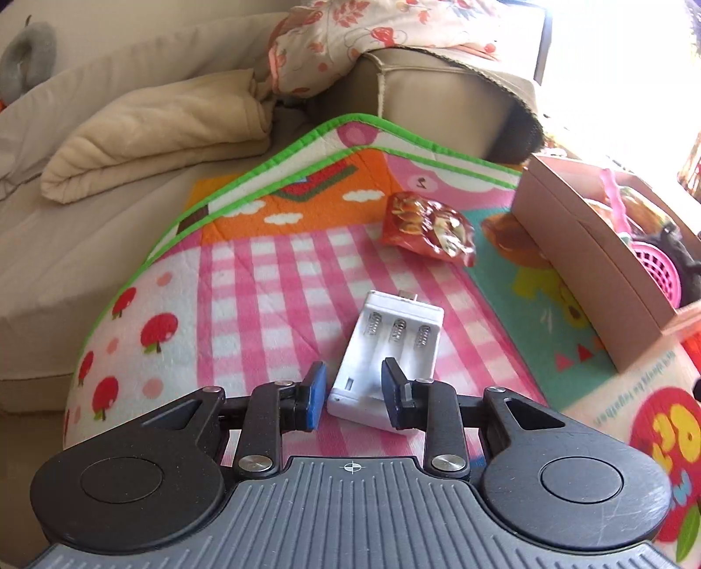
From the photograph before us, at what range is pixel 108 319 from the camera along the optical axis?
0.211 meters

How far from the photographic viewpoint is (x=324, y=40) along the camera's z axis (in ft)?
1.113

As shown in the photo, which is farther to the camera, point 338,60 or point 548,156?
point 338,60

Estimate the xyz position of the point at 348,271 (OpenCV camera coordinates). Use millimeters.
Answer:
(-2, -12, 234)

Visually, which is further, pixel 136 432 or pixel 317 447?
pixel 317 447

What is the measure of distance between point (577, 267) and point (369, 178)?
21.8cm

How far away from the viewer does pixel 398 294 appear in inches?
8.65

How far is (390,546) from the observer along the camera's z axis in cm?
4.0

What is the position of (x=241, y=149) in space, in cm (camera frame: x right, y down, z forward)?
(-18.1, -23.0, 48.4)

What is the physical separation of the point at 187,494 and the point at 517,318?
219mm

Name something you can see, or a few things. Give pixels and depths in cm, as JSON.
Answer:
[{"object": "colourful play mat", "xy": [272, 280], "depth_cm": 22.2}, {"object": "white battery charger", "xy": [389, 345], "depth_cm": 16.3}, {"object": "red snack packet", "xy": [427, 228], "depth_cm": 24.4}, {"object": "folded beige blanket", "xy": [166, 127], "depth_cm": 40.9}]

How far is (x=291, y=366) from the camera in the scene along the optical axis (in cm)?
17.8

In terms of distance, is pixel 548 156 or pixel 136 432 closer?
pixel 136 432

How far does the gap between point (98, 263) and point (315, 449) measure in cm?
41.2

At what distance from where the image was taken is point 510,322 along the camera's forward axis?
8.14 inches

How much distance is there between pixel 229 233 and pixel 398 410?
0.209 metres

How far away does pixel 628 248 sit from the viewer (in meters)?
0.161

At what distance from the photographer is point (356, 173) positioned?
1.069 ft
